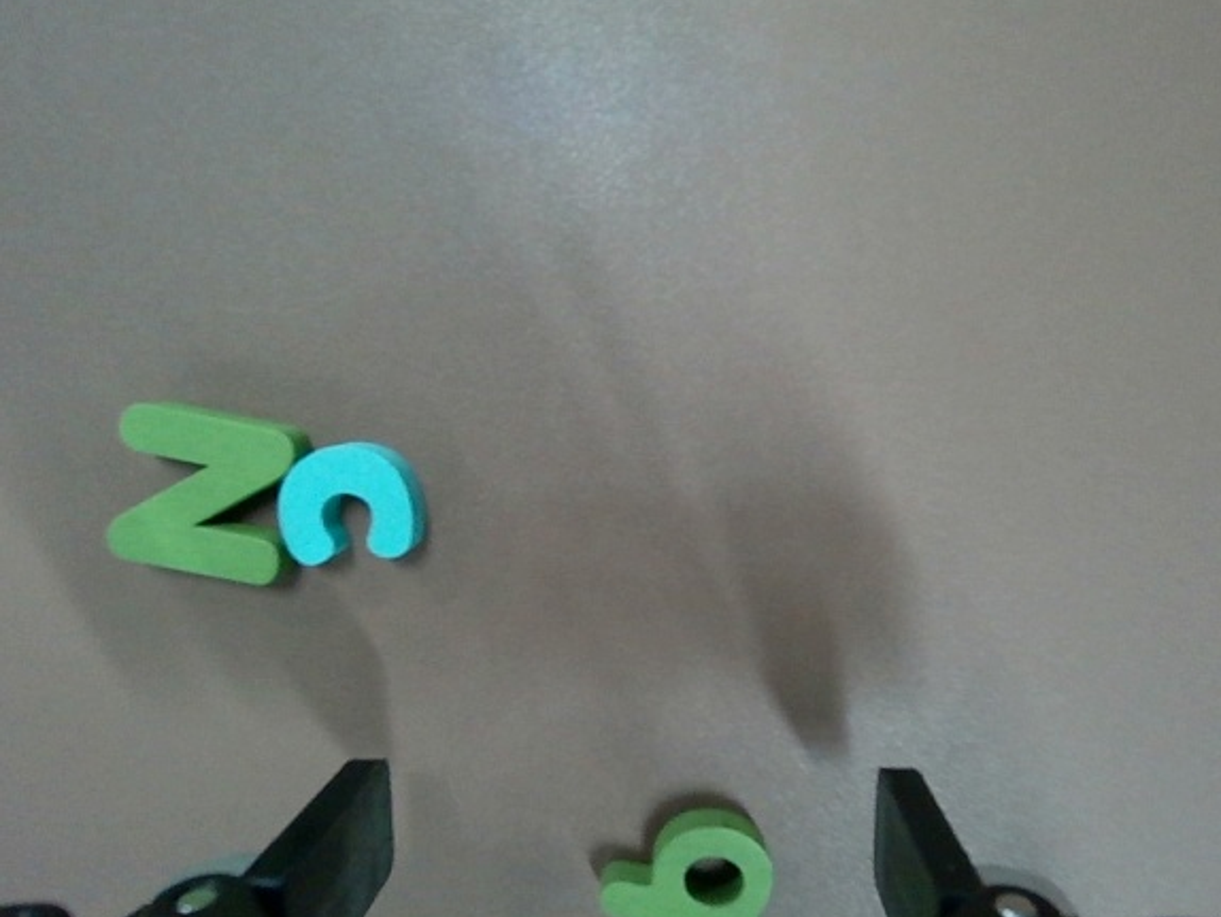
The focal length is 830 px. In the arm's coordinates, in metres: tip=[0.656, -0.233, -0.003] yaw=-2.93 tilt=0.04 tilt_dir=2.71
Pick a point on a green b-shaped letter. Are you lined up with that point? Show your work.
Green b-shaped letter: pixel (692, 879)
Spot straight below the gripper: (636, 798)
Gap right in the image ≈ 0.011 m
Gap up in the image ≈ -0.018 m
Image right, in the arm's axes = (cos(yaw), sin(yaw)) = (cos(-2.93), sin(-2.93)) = (-0.978, -0.210)
Image up, in the arm's axes = (-sin(yaw), cos(yaw)) = (0.210, -0.978)
Move = gap right × image right + gap up × image up = 0.011 × (-0.978, -0.210) + (-0.018) × (0.210, -0.978) = (-0.015, 0.015) m
Goal = tip + move = (0.656, -0.233) + (-0.015, 0.015) = (0.641, -0.218) m
Length of the move = √((-0.015)² + 0.015²) = 0.021 m
Lined up (within 0.02 m)? 0.021 ≥ 0.02, so no
